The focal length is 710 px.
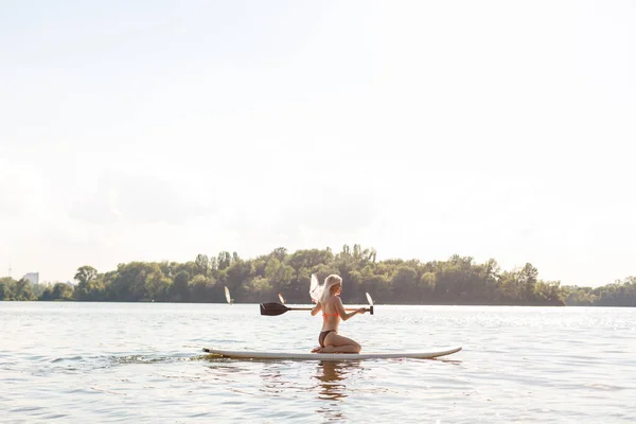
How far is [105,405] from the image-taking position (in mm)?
12039

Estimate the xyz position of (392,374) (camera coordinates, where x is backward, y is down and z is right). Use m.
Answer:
(-16.19, 3.70, 1.70)

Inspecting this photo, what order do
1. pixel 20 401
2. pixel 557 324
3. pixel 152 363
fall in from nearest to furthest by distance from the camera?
pixel 20 401, pixel 152 363, pixel 557 324

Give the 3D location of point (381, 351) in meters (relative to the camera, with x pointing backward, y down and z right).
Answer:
(-23.92, 4.68, 2.12)

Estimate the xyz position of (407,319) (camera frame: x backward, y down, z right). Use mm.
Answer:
(-62844, 9486, 7897)

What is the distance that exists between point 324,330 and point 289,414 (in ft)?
23.2

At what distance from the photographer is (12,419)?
10.9 metres

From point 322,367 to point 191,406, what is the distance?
5.83 m

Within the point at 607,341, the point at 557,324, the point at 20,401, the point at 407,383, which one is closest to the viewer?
the point at 20,401

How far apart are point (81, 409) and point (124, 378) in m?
3.74

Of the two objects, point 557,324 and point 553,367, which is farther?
point 557,324

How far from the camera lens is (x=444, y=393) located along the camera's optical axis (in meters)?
13.5

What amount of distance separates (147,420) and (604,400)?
8098 mm

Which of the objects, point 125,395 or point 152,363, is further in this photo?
point 152,363

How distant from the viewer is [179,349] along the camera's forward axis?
79.4 ft

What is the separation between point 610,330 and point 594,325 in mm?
7833

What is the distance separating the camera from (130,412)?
11352 mm

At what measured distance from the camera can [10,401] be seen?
12.5 m

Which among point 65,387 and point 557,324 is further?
point 557,324

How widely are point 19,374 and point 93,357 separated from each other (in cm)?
419

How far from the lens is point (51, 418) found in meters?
11.0

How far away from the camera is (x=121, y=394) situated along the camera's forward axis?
1315 cm

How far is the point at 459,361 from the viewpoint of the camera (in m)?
19.5
